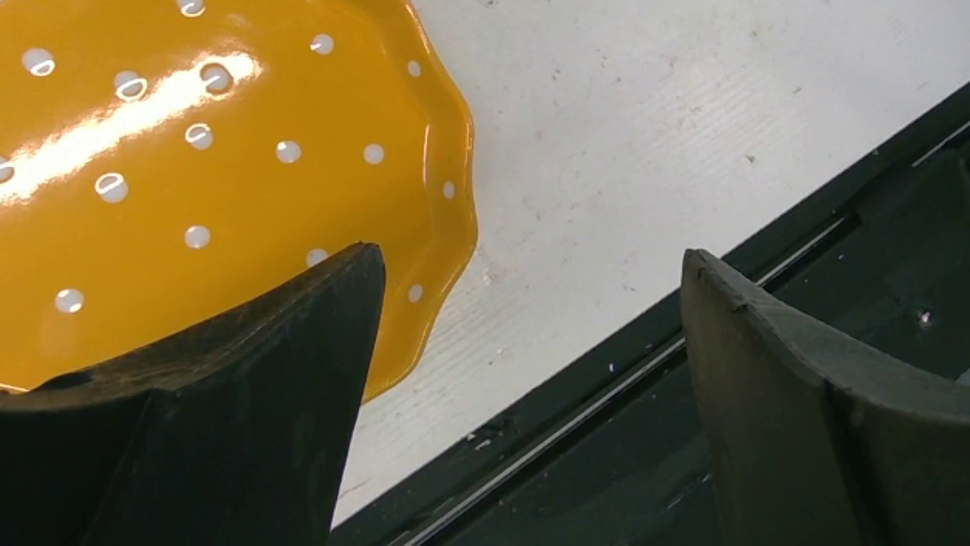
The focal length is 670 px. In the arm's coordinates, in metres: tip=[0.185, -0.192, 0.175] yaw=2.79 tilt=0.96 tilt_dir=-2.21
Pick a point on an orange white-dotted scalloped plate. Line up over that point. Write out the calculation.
Orange white-dotted scalloped plate: pixel (186, 116)
Going straight down, the gripper lands at: (429, 232)
Gap right in the picture ≈ -0.084 m
Gap up in the picture ≈ 0.041 m
Picture right, in the arm's axes = (cos(yaw), sin(yaw)) = (cos(2.79), sin(2.79)) = (-0.939, 0.344)
Picture up, in the arm's axes = (-sin(yaw), cos(yaw)) = (-0.344, -0.939)
Move = gap right × picture right + gap up × picture up = -0.084 × (-0.939, 0.344) + 0.041 × (-0.344, -0.939) = (0.065, -0.067) m
Target = tip + move = (0.185, -0.192) + (0.065, -0.067) = (0.250, -0.259) m
Distance to move = √(0.065² + (-0.067)²) = 0.093 m
Lined up before the move (within 0.02 m)? 0.093 ≥ 0.02, so no
